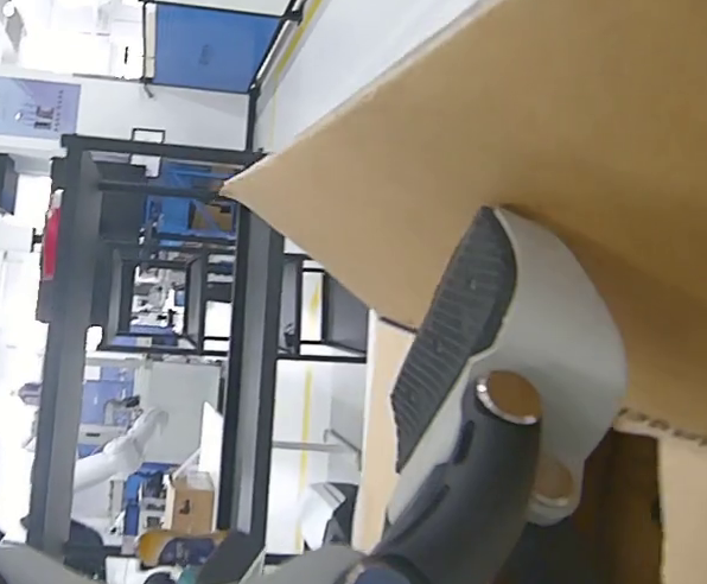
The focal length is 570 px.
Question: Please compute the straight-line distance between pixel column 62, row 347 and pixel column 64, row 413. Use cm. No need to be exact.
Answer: The distance from pixel column 62, row 347 to pixel column 64, row 413 is 10 centimeters.

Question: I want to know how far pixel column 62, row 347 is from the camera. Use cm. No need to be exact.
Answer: The z-distance from the camera to pixel column 62, row 347 is 82 centimeters.

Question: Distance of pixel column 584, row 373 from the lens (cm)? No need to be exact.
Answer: The range from the camera to pixel column 584, row 373 is 9 centimeters.

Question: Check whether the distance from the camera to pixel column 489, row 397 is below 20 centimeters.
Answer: Yes.

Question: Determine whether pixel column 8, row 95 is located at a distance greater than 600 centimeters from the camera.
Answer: No.

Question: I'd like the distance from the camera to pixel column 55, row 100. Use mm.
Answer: Seen from the camera, pixel column 55, row 100 lies at a depth of 3612 millimeters.

